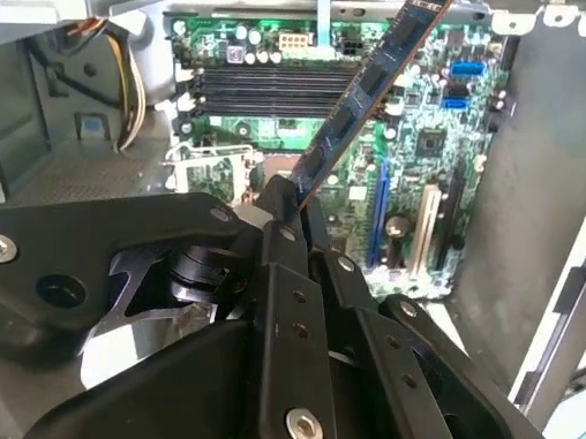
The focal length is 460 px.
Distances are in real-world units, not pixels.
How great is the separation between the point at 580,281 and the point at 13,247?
0.850 feet

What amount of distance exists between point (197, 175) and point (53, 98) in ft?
0.409

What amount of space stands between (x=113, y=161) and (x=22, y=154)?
0.062 m

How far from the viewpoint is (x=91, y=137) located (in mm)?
358

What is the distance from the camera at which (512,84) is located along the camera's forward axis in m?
0.336

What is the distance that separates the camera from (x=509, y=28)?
0.191 metres

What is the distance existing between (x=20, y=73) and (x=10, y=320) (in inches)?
12.63

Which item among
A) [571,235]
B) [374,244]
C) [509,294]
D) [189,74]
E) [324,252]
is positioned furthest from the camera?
[374,244]

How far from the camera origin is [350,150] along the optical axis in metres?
0.364

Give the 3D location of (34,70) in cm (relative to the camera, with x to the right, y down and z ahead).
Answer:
(-19.4, -11.2, 33.1)

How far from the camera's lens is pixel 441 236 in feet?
1.314

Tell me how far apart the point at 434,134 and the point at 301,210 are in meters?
0.246

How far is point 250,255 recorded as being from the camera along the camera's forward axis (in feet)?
0.364

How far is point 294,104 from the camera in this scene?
1.107 feet

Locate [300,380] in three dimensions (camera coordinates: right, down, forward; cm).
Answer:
(0.1, 2.5, 7.0)

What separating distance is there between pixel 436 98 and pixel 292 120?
0.358 feet

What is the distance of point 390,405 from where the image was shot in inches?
2.94

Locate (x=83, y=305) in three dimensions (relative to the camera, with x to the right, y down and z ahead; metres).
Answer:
(-0.032, 0.013, 0.067)

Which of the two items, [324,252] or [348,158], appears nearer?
[324,252]

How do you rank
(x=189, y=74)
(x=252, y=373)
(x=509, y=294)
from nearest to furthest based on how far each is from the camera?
(x=252, y=373) → (x=189, y=74) → (x=509, y=294)

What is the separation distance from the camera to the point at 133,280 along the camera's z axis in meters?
0.091

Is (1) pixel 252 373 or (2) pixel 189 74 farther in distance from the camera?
(2) pixel 189 74

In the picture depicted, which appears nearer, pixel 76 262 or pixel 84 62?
pixel 76 262
